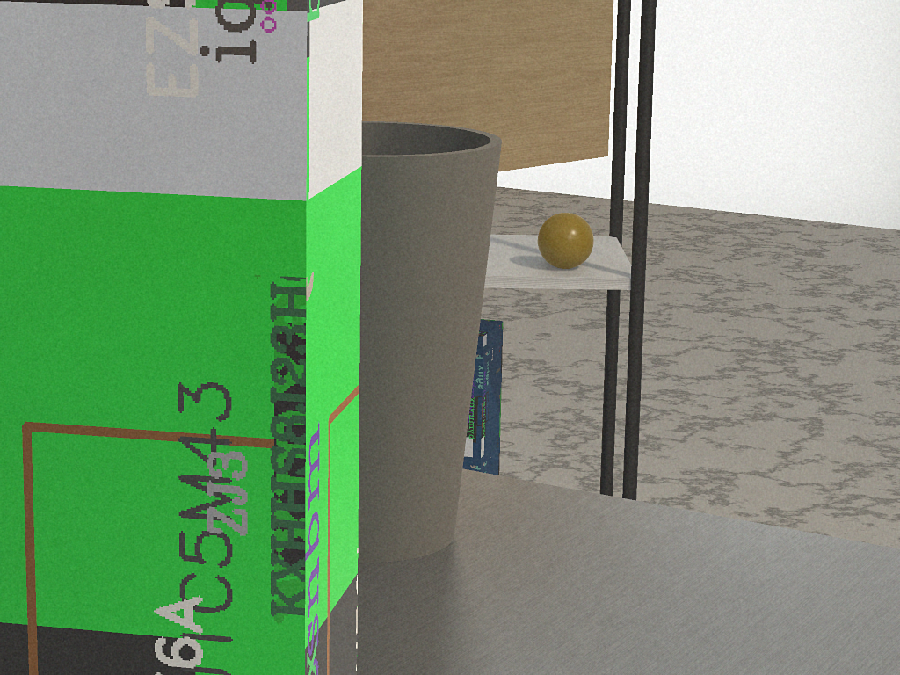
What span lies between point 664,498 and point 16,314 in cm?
264.5

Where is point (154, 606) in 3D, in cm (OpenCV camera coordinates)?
(-4.7, 4.3, 33.4)

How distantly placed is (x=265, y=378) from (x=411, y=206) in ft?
0.740

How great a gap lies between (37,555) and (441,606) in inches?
8.57

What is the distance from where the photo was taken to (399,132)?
603mm

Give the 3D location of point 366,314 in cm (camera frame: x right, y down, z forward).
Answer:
(-2.2, -0.6, 55.0)

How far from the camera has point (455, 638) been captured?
20.44 inches

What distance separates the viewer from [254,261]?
0.318m

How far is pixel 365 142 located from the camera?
60.4 centimetres

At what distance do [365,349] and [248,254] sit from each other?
0.236 m

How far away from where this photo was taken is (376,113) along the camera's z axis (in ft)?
18.034

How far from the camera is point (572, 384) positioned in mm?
3555

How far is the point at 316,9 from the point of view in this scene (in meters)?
0.314

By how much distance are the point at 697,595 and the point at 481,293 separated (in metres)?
0.100

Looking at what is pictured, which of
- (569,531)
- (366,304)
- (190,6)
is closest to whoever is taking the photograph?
(190,6)

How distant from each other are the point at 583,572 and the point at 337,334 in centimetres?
24.4

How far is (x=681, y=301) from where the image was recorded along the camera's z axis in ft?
13.886

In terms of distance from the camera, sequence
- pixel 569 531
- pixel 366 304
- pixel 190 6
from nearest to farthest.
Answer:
pixel 190 6
pixel 366 304
pixel 569 531

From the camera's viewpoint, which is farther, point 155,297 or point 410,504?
point 410,504

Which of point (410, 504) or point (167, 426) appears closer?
point (167, 426)

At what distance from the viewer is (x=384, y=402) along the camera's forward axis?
559mm

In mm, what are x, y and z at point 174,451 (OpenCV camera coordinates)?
(-43, 18, 328)
